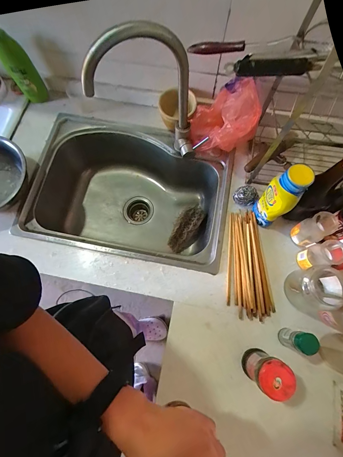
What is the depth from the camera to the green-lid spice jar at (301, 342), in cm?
52.3
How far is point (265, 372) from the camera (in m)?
0.466
